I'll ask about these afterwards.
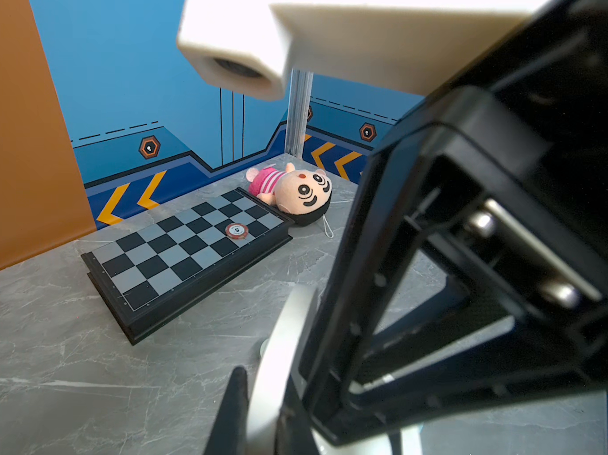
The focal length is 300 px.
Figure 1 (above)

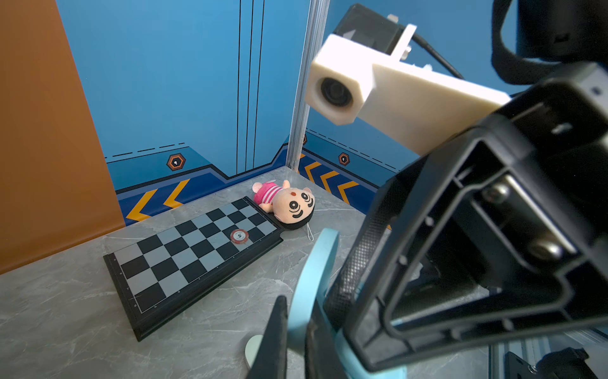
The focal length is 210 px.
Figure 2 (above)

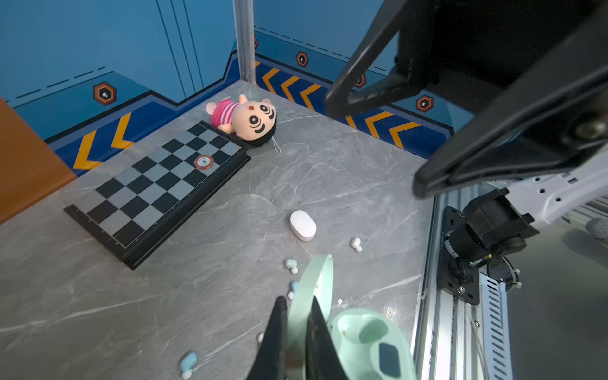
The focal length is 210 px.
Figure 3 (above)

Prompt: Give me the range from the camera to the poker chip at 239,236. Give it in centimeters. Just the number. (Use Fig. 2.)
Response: 47.8

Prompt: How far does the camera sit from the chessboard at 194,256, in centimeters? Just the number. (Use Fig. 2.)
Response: 42.0

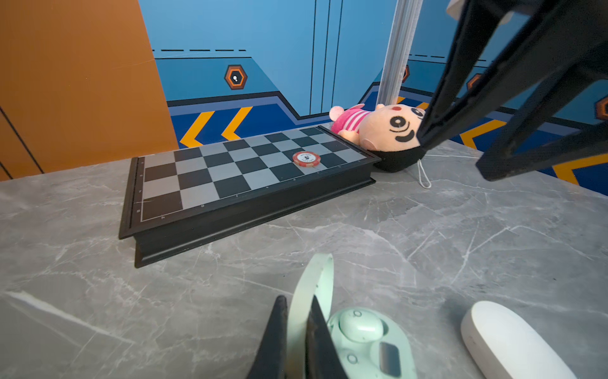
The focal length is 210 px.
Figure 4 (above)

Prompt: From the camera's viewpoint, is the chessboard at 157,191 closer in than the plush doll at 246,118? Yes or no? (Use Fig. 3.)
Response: Yes

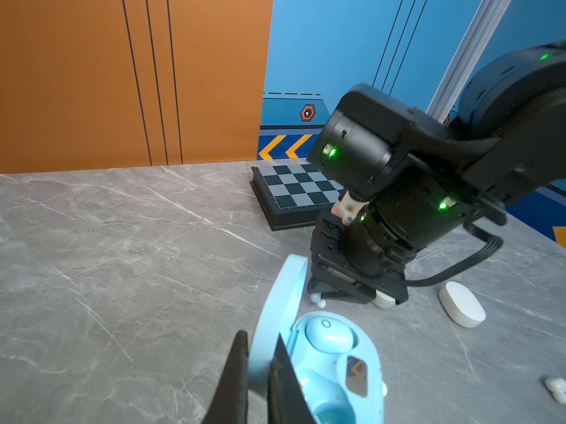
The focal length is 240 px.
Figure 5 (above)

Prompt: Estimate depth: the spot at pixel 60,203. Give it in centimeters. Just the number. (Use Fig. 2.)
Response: 41.0

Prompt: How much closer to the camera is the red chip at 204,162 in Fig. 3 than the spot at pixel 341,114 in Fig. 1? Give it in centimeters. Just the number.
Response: 34.8

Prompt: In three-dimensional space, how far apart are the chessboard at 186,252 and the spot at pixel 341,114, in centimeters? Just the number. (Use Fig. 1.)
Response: 56.5

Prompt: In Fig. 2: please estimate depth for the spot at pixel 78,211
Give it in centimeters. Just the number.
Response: 43.7

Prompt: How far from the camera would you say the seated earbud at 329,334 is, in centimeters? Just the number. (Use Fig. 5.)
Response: 11.0

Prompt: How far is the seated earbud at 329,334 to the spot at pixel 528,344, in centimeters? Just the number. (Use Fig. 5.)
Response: 42.7

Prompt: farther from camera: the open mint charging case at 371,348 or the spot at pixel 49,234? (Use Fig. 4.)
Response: spot at pixel 49,234

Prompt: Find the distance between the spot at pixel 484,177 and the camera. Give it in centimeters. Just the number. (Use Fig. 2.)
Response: 7.1

